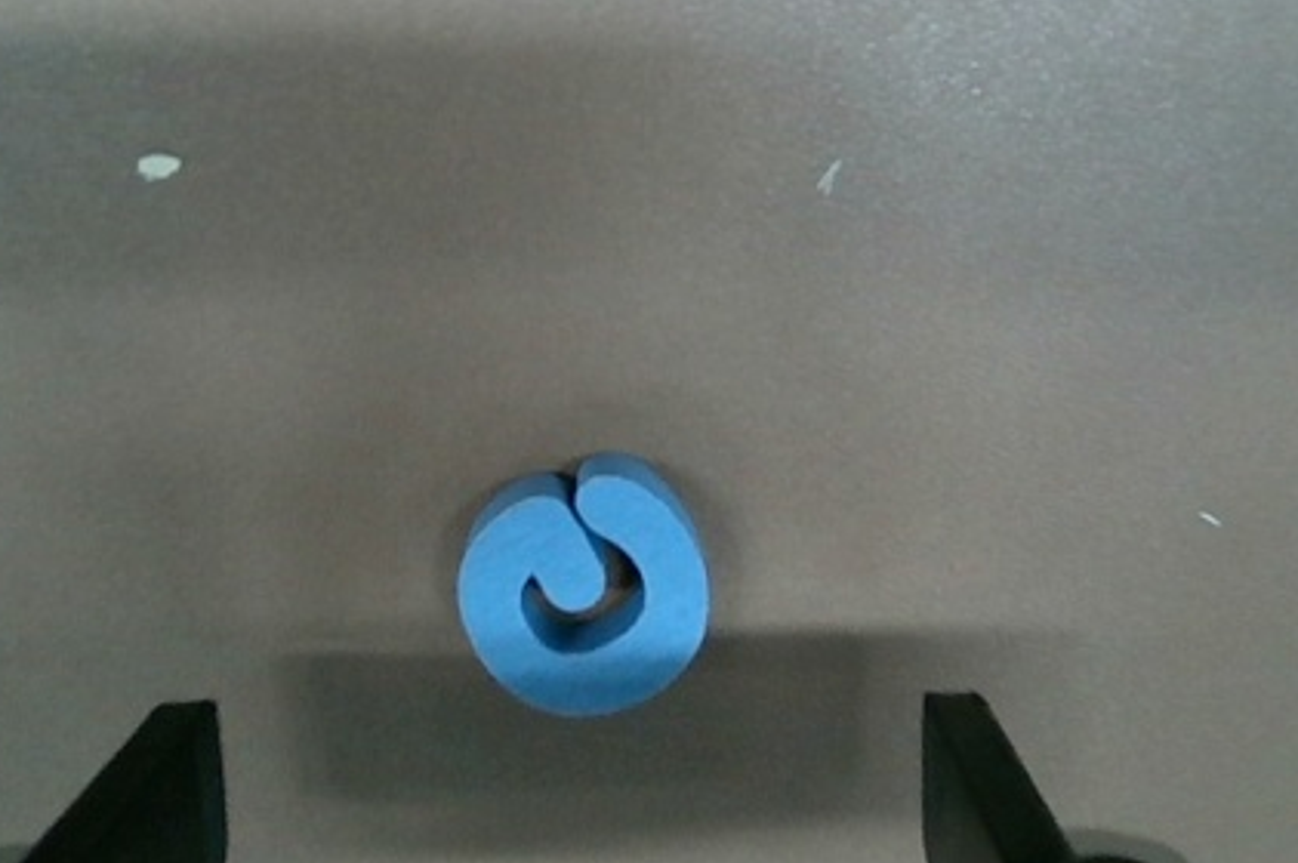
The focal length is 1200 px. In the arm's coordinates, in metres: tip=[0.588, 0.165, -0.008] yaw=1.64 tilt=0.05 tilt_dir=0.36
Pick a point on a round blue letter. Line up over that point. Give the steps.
Round blue letter: at (584, 587)
Where the gripper would land: (572, 719)
Offset right in the image ≈ 0.003 m
Offset up in the image ≈ 0.024 m
Image right, in the arm's axes = (cos(yaw), sin(yaw)) = (cos(1.64), sin(1.64)) = (-0.069, 0.998)
Image up, in the arm's axes = (-sin(yaw), cos(yaw)) = (-0.998, -0.069)
Move = offset right × image right + offset up × image up = 0.003 × (-0.069, 0.998) + 0.024 × (-0.998, -0.069) = (-0.024, 0.001) m
New position = tip + move = (0.588, 0.165) + (-0.024, 0.001) = (0.564, 0.166) m
Distance to move = √((-0.024)² + 0.001²) = 0.024 m
Lined up already (within 0.02 m)? 0.024 ≥ 0.02, so no
